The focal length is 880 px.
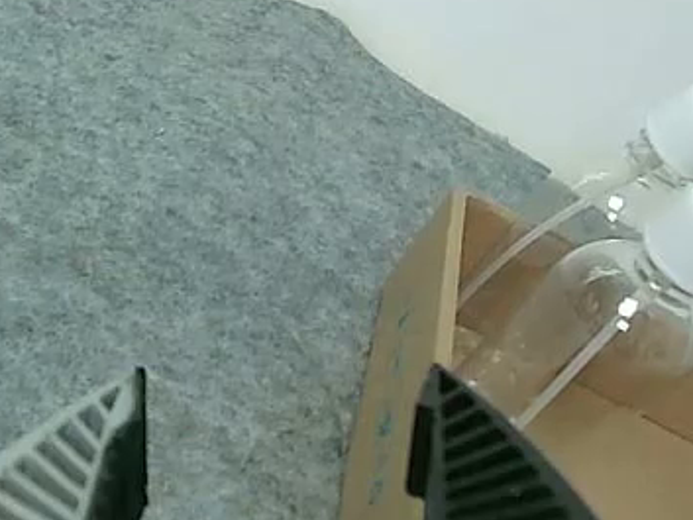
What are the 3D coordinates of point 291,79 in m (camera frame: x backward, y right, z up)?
(-0.445, -0.028, 0.091)

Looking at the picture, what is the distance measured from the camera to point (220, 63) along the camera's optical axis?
16.71 inches

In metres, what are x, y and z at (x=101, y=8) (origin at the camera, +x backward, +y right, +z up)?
(-0.408, -0.115, 0.118)

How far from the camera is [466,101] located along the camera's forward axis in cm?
54.8

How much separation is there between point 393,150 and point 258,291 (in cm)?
14.4

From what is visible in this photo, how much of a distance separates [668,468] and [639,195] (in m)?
0.149

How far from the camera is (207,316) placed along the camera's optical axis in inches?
12.40

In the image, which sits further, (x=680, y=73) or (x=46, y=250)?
(x=680, y=73)

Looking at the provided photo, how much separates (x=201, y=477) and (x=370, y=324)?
0.107 metres

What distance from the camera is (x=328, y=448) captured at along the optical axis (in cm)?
30.4

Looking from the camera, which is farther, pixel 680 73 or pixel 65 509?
pixel 680 73

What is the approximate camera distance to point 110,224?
32.2cm

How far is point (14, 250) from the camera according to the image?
11.49 inches

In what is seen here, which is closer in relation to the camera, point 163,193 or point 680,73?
point 163,193

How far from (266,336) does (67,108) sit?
0.127m

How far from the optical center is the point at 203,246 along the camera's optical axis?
33.8 cm

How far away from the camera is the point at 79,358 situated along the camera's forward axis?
27.6 centimetres
